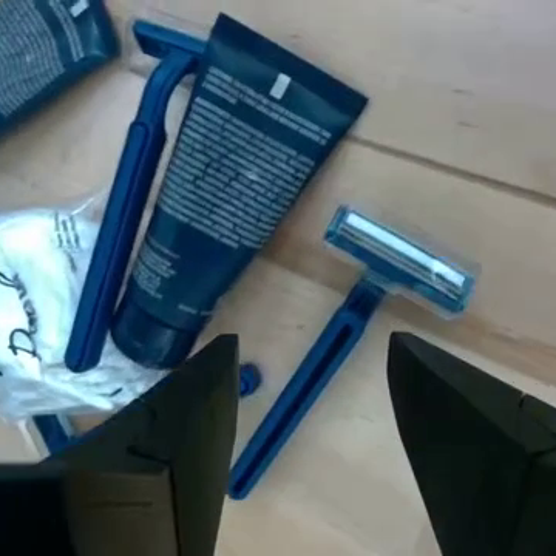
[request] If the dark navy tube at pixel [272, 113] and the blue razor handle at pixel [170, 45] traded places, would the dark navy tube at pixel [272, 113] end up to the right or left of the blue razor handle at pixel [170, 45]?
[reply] Left
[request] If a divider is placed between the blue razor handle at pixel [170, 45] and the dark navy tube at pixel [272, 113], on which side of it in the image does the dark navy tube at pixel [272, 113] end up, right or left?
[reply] Right
